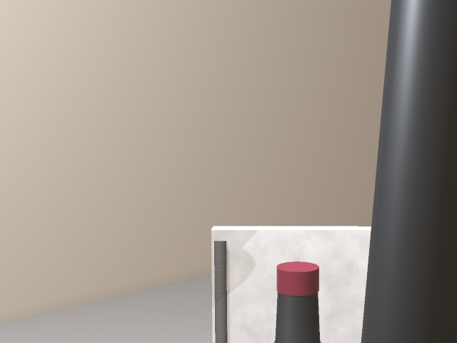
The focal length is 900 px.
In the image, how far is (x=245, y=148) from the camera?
5045mm

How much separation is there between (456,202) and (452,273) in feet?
0.116

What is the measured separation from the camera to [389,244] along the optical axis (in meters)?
0.441

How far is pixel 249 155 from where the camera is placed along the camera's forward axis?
5072mm

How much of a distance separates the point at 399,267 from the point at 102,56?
13.163 feet

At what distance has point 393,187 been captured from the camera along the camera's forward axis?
1.432ft

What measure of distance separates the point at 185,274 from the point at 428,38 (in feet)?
14.682

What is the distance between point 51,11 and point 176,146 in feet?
3.269

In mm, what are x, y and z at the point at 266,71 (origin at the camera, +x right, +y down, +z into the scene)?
(217, -565, 5098)

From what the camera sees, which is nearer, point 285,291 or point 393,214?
point 393,214

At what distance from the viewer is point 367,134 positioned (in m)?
5.758

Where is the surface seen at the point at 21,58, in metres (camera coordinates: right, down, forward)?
(-0.936, -0.510, 4.051)

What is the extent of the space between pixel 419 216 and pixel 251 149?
4.651 meters

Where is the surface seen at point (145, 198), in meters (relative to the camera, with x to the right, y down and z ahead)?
(-0.426, 0.137, 4.604)

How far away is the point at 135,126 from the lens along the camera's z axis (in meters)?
4.516

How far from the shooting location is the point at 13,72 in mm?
4032

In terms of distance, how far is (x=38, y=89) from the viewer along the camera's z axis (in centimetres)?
412.8

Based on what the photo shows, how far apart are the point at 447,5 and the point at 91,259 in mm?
4110

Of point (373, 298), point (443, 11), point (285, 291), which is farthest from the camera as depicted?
point (285, 291)

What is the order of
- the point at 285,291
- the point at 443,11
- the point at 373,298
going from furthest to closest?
the point at 285,291 → the point at 373,298 → the point at 443,11

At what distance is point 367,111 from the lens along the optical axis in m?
5.735
